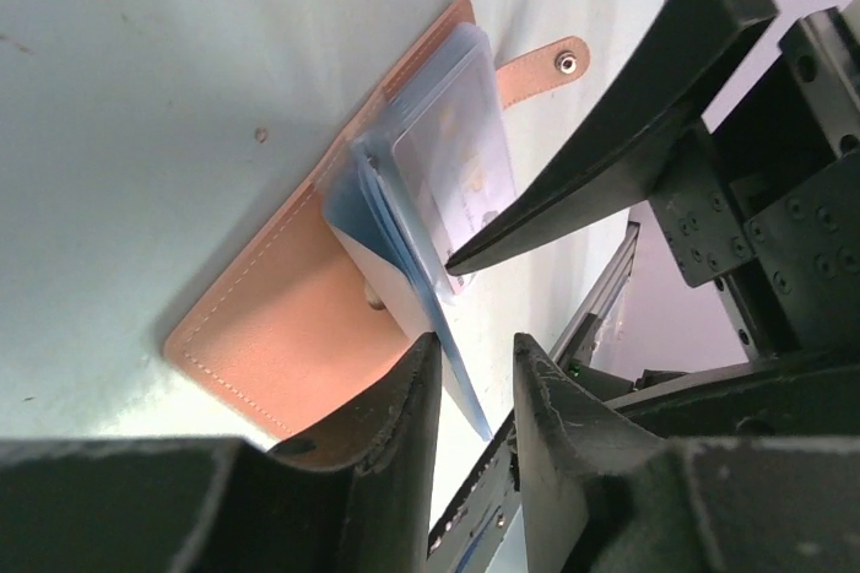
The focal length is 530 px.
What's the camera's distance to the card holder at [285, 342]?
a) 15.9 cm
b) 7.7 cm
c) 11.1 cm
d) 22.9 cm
a)
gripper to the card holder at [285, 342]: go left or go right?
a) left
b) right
a)
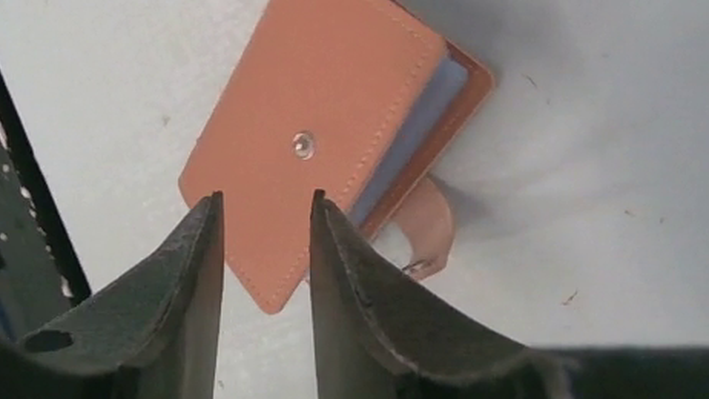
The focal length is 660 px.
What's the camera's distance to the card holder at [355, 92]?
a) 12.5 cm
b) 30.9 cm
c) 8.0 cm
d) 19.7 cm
d)
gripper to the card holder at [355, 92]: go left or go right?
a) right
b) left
a)
